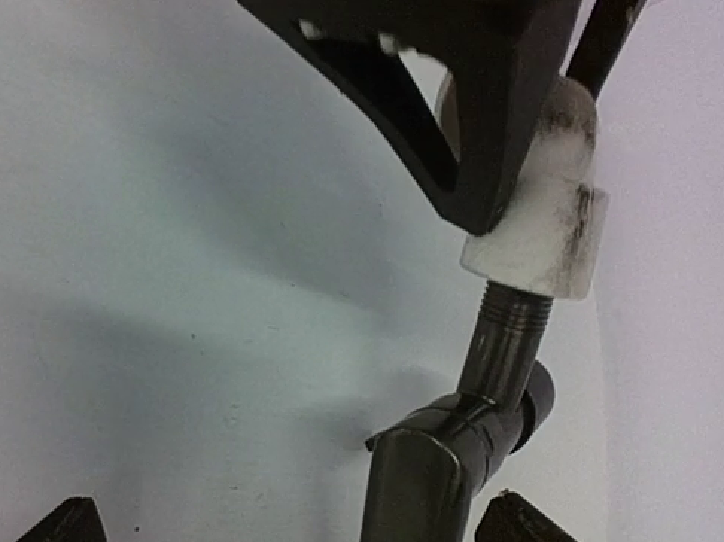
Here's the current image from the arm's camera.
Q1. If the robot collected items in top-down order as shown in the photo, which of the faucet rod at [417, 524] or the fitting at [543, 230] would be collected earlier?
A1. the fitting

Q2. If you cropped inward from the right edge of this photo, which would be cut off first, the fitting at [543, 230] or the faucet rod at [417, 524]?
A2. the fitting

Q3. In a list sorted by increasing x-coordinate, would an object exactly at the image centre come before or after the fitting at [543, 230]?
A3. before

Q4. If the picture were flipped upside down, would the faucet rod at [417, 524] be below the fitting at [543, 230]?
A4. no

